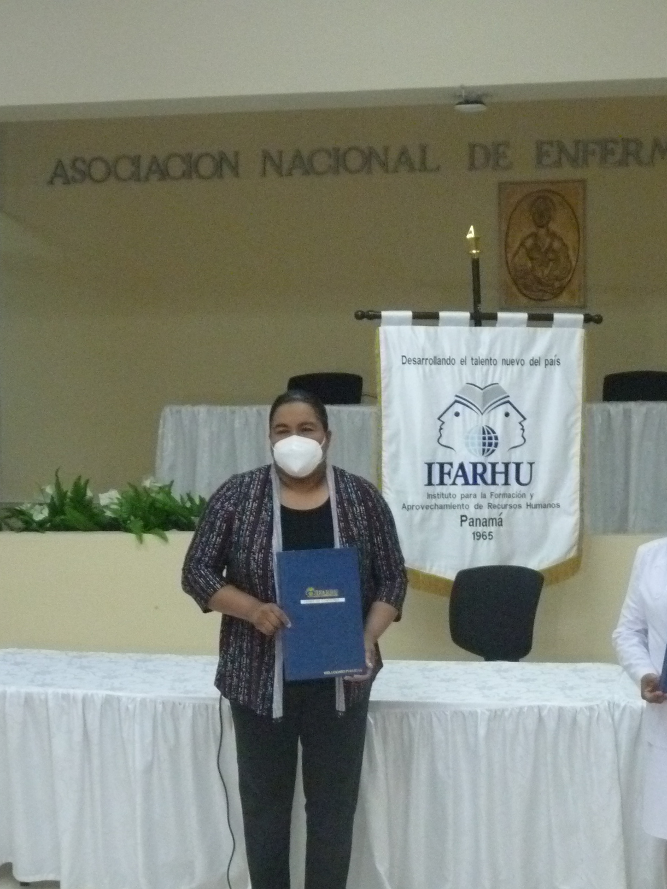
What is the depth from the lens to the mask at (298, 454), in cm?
453.1
